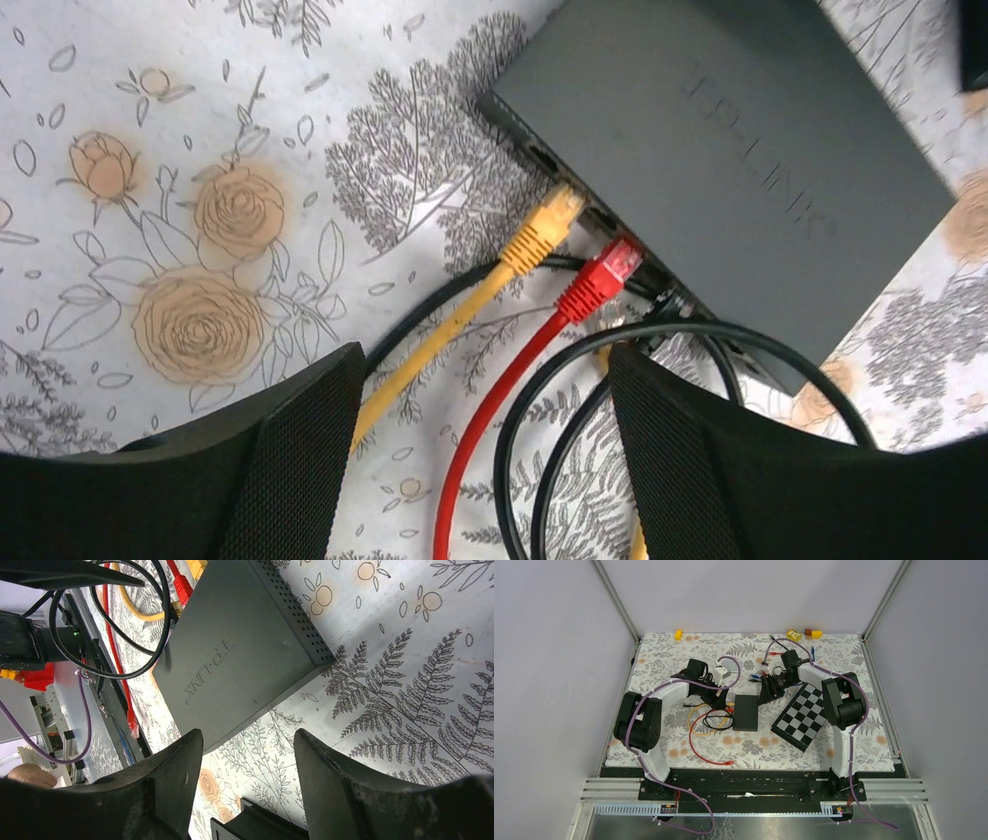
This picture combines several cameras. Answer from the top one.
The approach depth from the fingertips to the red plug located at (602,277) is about 3.1 cm.
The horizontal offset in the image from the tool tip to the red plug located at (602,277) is 3.8 cm right.
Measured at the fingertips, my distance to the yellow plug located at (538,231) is 4.2 cm.
